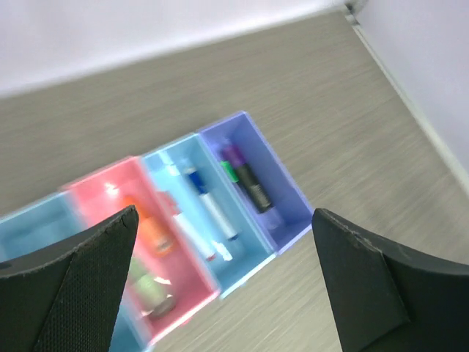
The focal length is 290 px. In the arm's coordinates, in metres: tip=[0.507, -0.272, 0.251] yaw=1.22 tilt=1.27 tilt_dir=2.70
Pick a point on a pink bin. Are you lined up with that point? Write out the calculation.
Pink bin: at (95, 193)
Spot straight below the gripper: (185, 251)
Offset right in the picture ≈ -0.101 m
Offset up in the picture ≈ 0.069 m
Picture right, in the arm's axes = (cos(yaw), sin(yaw)) = (cos(1.22), sin(1.22)) = (0.344, 0.939)
Picture up, in the arm's axes = (-sin(yaw), cos(yaw)) = (-0.939, 0.344)
Move = offset right × picture right + offset up × picture up = -0.101 × (0.344, 0.939) + 0.069 × (-0.939, 0.344) = (-0.100, -0.071) m
Target = tip + move = (0.507, -0.272) + (-0.100, -0.071) = (0.407, -0.343) m
Distance to move = √((-0.100)² + (-0.071)²) = 0.123 m
Lined up (within 0.02 m)? 0.123 ≥ 0.02, so no
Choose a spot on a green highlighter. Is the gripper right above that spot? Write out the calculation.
Green highlighter: at (152, 295)
Spot straight below the gripper: (185, 251)
Offset right in the picture ≈ -0.027 m
Offset up in the picture ≈ -0.041 m
Picture right, in the arm's axes = (cos(yaw), sin(yaw)) = (cos(1.22), sin(1.22)) = (0.344, 0.939)
Picture up, in the arm's axes = (-sin(yaw), cos(yaw)) = (-0.939, 0.344)
Move = offset right × picture right + offset up × picture up = -0.027 × (0.344, 0.939) + (-0.041) × (-0.939, 0.344) = (0.029, -0.039) m
Target = tip + move = (0.507, -0.272) + (0.029, -0.039) = (0.536, -0.311) m
Distance to move = √(0.029² + (-0.039)²) = 0.049 m
Lined up (within 0.02 m)? 0.049 ≥ 0.02, so no
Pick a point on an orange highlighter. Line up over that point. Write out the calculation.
Orange highlighter: at (152, 234)
Spot straight below the gripper: (185, 251)
Offset right in the picture ≈ -0.033 m
Offset up in the picture ≈ 0.025 m
Picture right, in the arm's axes = (cos(yaw), sin(yaw)) = (cos(1.22), sin(1.22)) = (0.344, 0.939)
Picture up, in the arm's axes = (-sin(yaw), cos(yaw)) = (-0.939, 0.344)
Move = offset right × picture right + offset up × picture up = -0.033 × (0.344, 0.939) + 0.025 × (-0.939, 0.344) = (-0.035, -0.022) m
Target = tip + move = (0.507, -0.272) + (-0.035, -0.022) = (0.472, -0.294) m
Distance to move = √((-0.035)² + (-0.022)²) = 0.041 m
Already lined up (within 0.02 m)? 0.041 ≥ 0.02, so no
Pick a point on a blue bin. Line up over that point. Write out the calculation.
Blue bin: at (250, 251)
Spot straight below the gripper: (185, 251)
Offset right in the picture ≈ 0.089 m
Offset up in the picture ≈ 0.011 m
Picture right, in the arm's axes = (cos(yaw), sin(yaw)) = (cos(1.22), sin(1.22)) = (0.344, 0.939)
Picture up, in the arm's axes = (-sin(yaw), cos(yaw)) = (-0.939, 0.344)
Move = offset right × picture right + offset up × picture up = 0.089 × (0.344, 0.939) + 0.011 × (-0.939, 0.344) = (0.020, 0.087) m
Target = tip + move = (0.507, -0.272) + (0.020, 0.087) = (0.527, -0.185) m
Distance to move = √(0.020² + 0.087²) = 0.089 m
Already lined up (within 0.02 m)? 0.089 ≥ 0.02, so no
